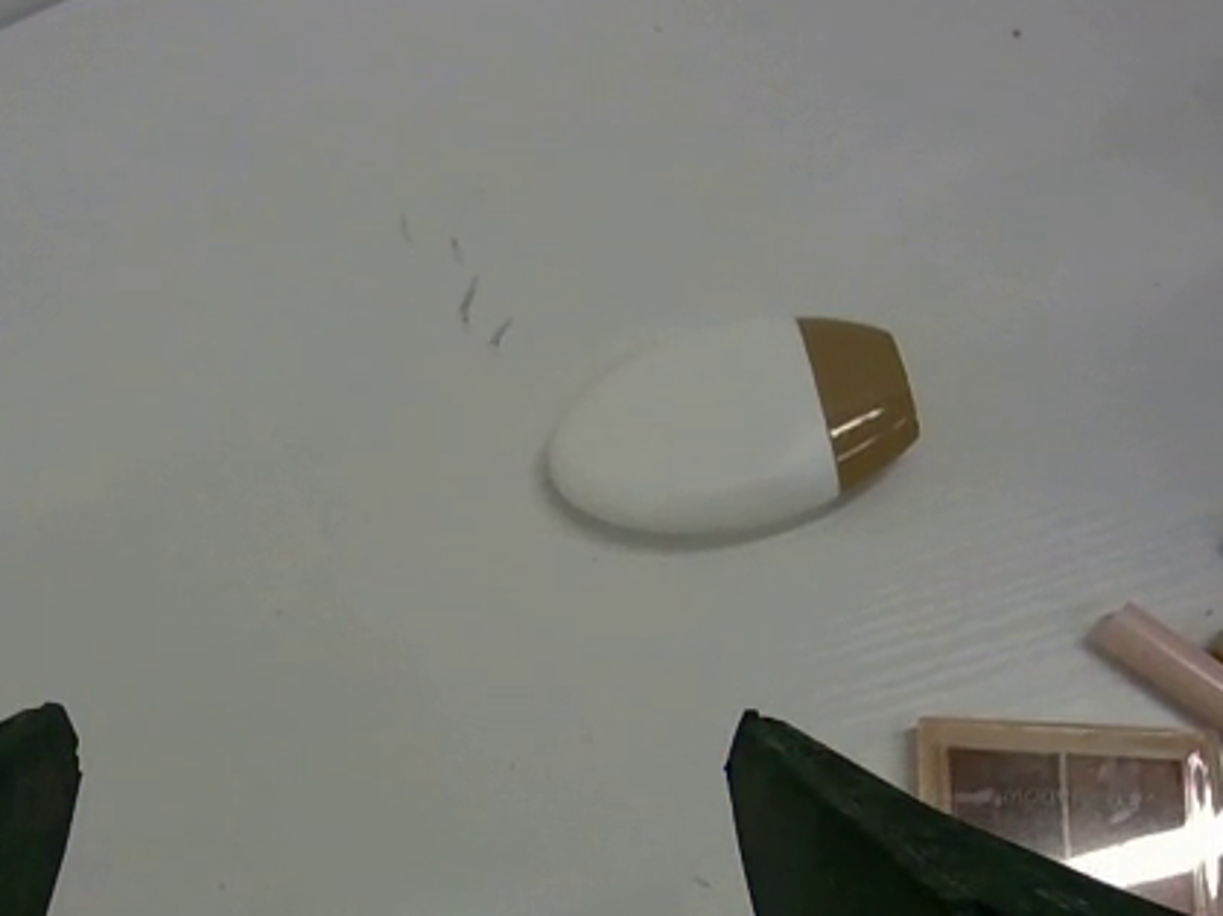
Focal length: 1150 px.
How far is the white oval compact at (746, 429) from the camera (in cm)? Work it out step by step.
Physical size ≈ 10.2 cm
Endpoints: (547, 465), (915, 400)
Size in the image = √((915 − 547)² + (465 − 400)²) = 374 px
Distance = focal length × physical size / size in the image = 1150 × 10.2 / 374 = 31.4 cm
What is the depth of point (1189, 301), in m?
0.314
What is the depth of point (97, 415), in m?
0.397
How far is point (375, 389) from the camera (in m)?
0.372
